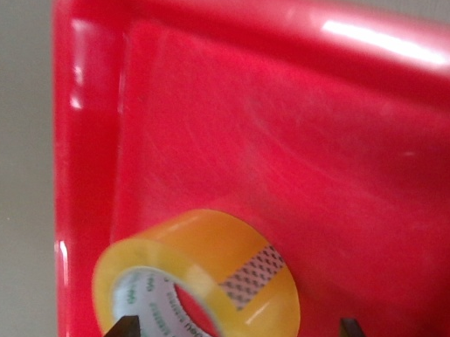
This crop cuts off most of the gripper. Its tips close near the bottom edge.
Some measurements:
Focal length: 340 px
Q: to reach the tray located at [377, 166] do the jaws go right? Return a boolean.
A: True
